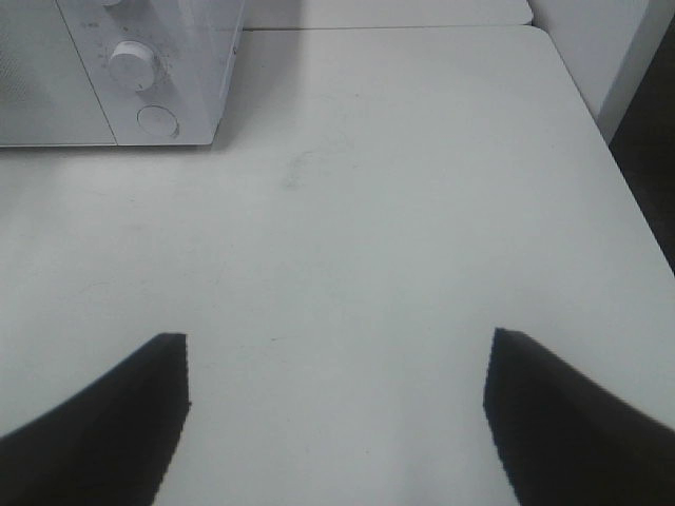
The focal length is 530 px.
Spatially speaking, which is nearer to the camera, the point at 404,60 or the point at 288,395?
the point at 288,395

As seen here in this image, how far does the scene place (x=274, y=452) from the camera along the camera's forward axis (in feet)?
1.150

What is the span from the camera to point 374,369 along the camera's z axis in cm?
38.7

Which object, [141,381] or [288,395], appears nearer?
[141,381]

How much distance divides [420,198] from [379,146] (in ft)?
0.277

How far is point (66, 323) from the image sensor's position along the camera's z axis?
1.365 ft

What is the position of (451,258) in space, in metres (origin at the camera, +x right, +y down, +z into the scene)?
(0.099, 0.023, 0.454)

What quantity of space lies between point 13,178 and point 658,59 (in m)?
0.665

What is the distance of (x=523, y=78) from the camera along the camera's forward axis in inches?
24.83

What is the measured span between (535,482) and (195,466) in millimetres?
299

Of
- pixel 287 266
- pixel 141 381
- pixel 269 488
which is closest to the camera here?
pixel 141 381

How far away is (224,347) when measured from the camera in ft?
1.317

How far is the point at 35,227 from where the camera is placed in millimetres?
482

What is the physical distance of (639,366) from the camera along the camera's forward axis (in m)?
0.388

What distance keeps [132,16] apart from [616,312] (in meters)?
0.450

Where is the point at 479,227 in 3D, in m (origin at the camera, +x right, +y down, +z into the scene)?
(0.129, -0.004, 0.478)

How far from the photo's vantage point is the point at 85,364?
0.393 metres

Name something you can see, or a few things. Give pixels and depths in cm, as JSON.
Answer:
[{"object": "microwave", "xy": [63, 74], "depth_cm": 46.5}]
